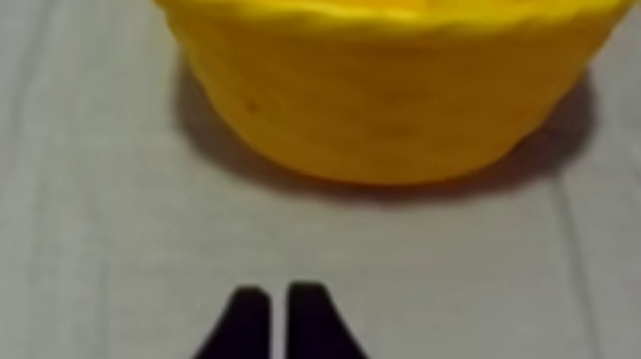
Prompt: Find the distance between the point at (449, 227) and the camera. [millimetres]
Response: Roughly 300 mm from the viewpoint.

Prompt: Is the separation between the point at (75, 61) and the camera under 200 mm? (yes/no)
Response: No.

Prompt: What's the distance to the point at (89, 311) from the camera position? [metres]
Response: That's 0.275 m.

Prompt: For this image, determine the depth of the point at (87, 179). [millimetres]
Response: Roughly 310 mm from the viewpoint.

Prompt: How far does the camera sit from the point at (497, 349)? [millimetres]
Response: I'd say 271 mm.

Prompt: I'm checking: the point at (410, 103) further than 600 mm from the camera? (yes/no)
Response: No.

